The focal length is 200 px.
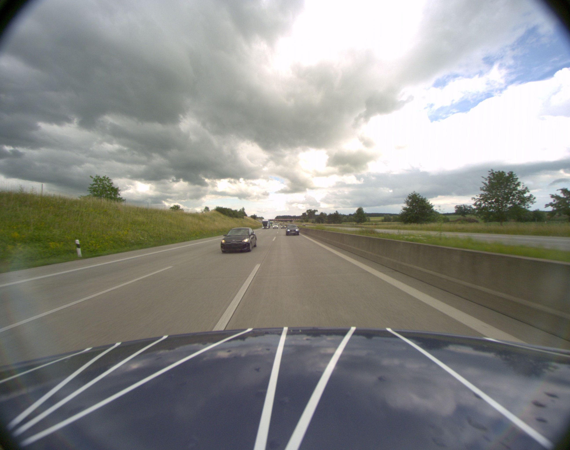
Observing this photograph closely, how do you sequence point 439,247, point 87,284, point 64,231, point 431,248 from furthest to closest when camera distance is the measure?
point 64,231 → point 87,284 → point 431,248 → point 439,247

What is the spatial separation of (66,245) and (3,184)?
10.2 m

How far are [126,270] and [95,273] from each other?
41.0 inches

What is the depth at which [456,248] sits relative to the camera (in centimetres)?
507

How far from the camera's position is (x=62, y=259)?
12632mm

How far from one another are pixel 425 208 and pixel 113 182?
65.7m

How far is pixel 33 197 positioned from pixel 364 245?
2842 centimetres

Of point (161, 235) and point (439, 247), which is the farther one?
point (161, 235)

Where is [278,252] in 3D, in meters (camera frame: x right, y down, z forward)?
(-0.46, 1.51, 12.09)

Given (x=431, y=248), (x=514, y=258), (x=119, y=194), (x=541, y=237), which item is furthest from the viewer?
(x=119, y=194)

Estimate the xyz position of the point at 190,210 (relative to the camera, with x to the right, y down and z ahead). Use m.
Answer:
(-24.97, -4.39, 52.52)

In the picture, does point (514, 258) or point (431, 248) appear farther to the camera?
point (431, 248)

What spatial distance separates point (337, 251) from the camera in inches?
466

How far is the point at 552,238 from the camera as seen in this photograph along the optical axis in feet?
50.8

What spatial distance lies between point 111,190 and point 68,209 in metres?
17.6

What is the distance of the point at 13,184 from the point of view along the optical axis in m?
17.9

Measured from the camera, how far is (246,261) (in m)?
9.32

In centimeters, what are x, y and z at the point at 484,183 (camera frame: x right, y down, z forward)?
(3431, -761, 3462)

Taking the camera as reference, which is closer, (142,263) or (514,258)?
(514,258)

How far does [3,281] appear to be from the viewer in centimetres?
387

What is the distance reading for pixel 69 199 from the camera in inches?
863

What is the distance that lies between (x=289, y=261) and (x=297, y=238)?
518 inches

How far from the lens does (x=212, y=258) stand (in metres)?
10.4
